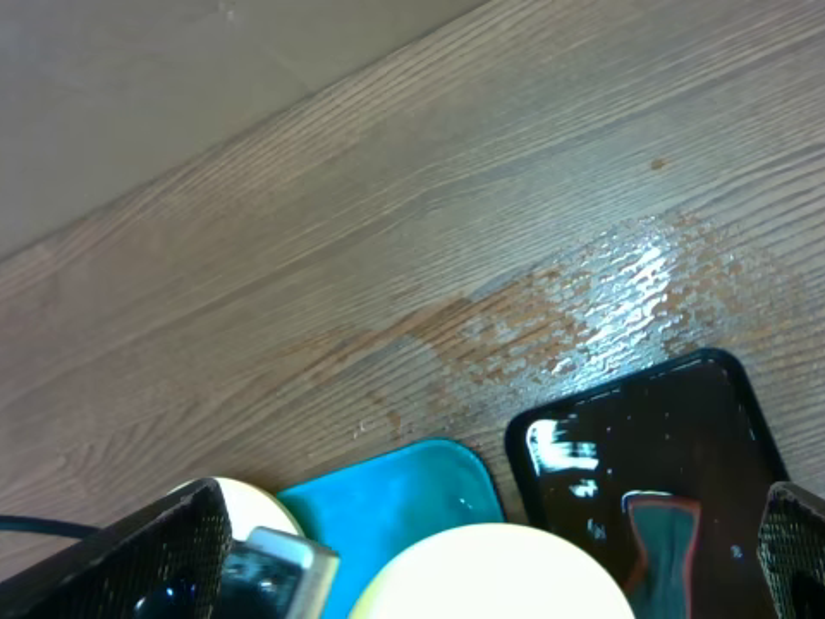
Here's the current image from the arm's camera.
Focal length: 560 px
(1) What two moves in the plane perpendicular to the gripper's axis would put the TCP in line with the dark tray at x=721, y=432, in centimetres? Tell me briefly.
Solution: Move 17.2 centimetres to the right and 19.1 centimetres down.
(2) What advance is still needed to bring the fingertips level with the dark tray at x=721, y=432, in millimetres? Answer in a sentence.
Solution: The approach depth from the fingertips to the dark tray at x=721, y=432 is about 274 millimetres.
